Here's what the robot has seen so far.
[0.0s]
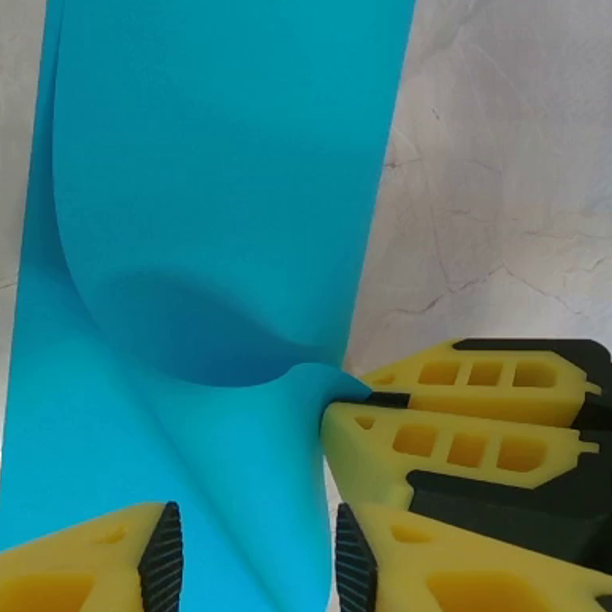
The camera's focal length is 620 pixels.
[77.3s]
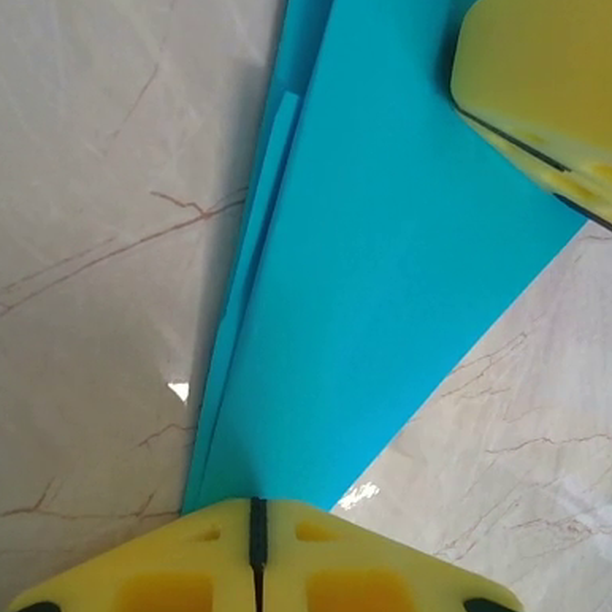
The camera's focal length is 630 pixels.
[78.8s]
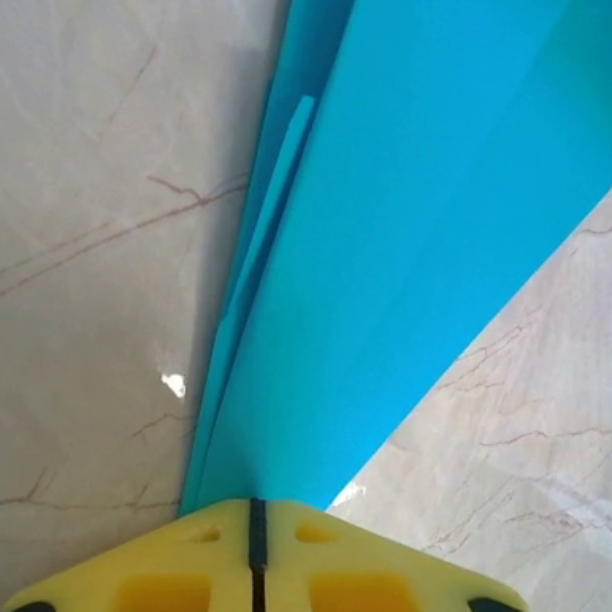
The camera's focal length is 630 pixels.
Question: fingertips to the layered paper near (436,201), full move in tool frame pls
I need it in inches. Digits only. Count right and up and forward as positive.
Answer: (1.2, 1.6, 1.2)

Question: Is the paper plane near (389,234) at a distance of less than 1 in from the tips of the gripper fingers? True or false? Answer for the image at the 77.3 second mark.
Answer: false

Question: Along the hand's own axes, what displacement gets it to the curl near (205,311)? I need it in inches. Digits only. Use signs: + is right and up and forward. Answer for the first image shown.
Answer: (-0.5, 0.3, 2.3)

